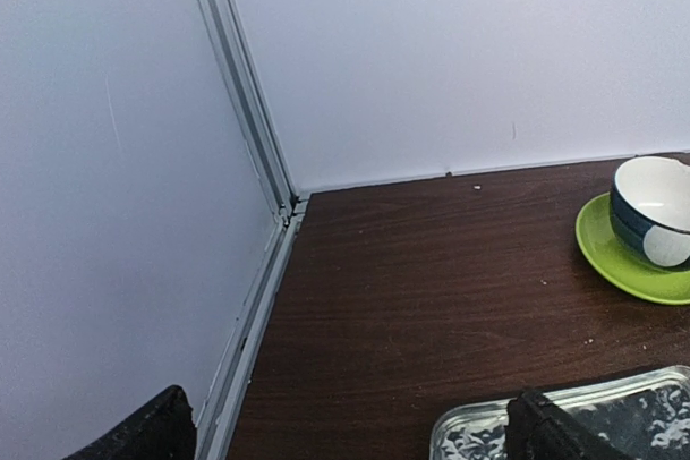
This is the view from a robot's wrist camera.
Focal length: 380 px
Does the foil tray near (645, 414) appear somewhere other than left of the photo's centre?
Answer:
yes
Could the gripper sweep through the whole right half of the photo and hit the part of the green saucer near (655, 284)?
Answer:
yes
